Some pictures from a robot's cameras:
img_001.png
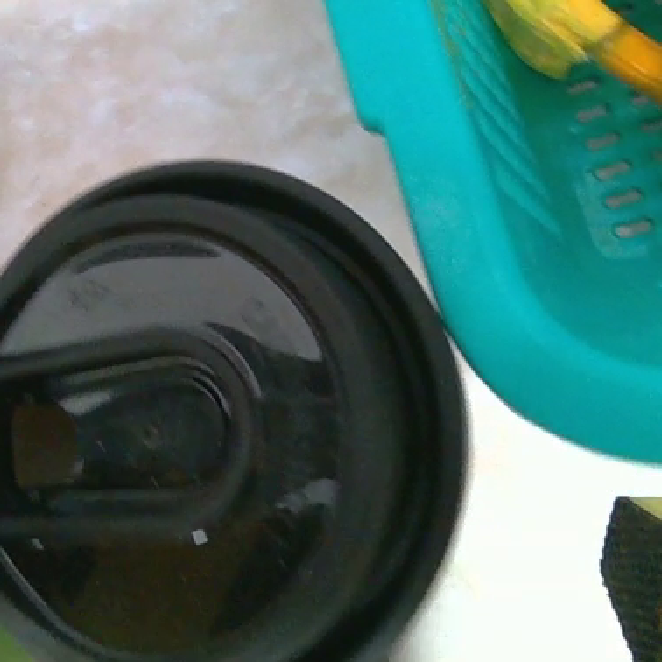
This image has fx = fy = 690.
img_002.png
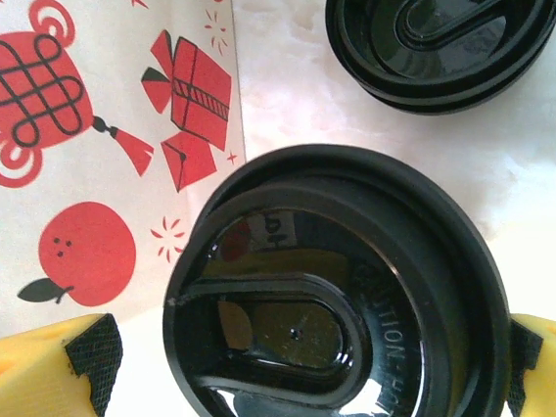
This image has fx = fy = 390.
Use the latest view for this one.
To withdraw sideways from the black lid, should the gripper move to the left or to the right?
left
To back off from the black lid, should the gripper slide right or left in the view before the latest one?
right
